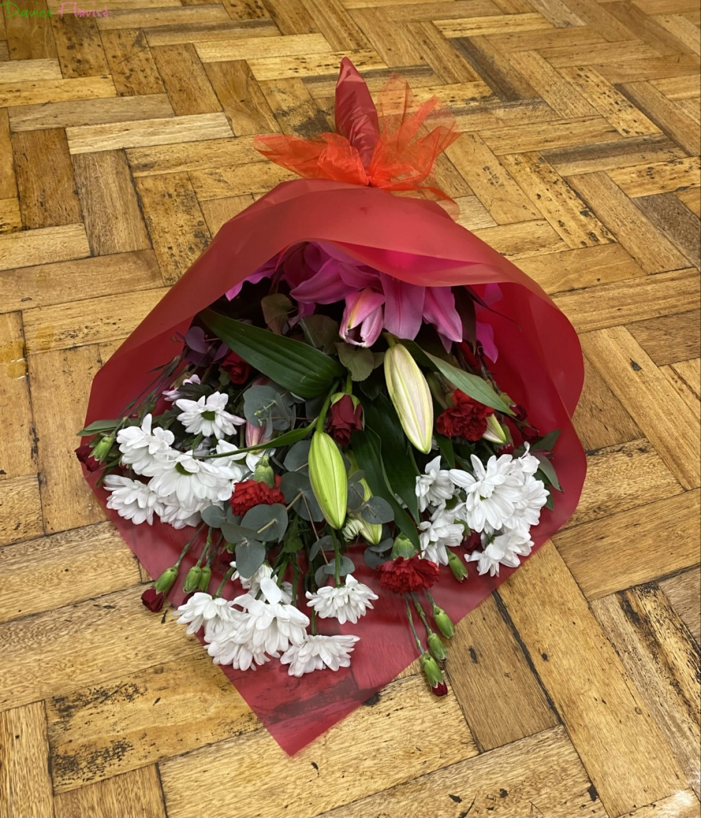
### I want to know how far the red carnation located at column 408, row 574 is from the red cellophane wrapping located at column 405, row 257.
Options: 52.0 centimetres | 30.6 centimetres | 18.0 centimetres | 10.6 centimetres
30.6 centimetres

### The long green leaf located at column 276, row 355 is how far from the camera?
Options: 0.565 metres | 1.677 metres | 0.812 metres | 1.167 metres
1.167 metres

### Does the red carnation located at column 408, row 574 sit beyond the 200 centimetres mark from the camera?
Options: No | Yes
No

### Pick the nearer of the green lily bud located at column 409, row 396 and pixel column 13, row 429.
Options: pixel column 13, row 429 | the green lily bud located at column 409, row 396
the green lily bud located at column 409, row 396

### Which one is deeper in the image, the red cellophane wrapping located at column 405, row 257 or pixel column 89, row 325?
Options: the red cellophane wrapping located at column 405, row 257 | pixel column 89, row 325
pixel column 89, row 325

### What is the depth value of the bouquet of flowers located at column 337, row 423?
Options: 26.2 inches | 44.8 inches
44.8 inches

